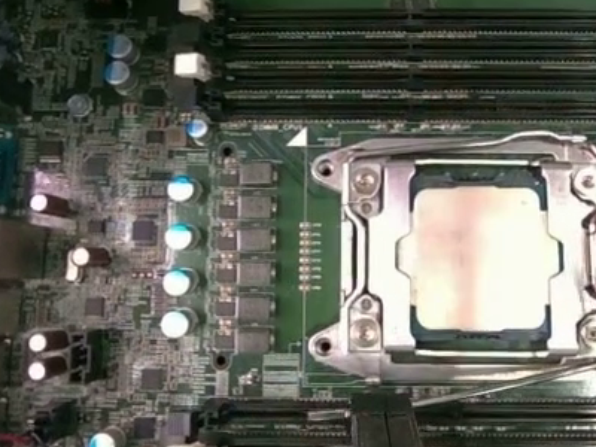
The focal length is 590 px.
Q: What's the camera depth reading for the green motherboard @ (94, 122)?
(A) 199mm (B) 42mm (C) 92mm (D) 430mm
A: A
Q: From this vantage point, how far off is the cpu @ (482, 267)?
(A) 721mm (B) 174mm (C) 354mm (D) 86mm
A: B
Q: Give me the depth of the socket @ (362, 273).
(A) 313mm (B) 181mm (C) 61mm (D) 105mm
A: B
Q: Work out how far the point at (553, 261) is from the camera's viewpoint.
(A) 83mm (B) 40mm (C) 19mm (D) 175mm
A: D
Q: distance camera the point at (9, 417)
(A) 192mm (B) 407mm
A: A
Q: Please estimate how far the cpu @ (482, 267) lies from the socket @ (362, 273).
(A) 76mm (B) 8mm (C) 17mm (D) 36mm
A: D
